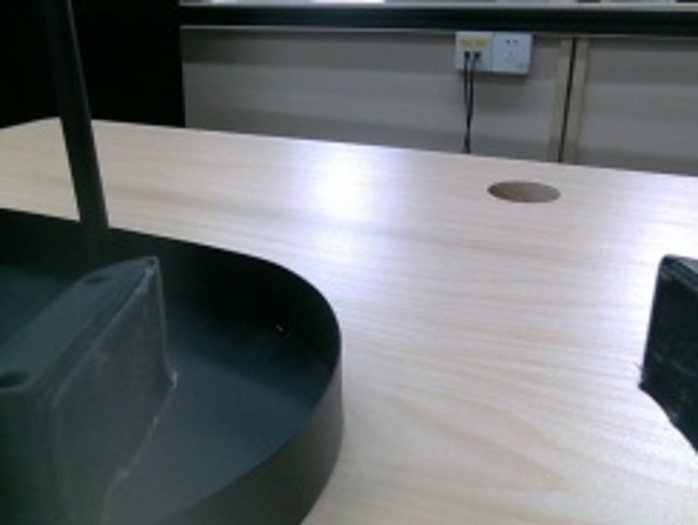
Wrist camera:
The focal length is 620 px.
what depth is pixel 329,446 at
18 cm

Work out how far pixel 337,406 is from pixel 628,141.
133 cm

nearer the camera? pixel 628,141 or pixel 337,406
Pixel 337,406

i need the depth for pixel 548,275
31 cm

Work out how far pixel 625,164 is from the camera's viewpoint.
135 cm

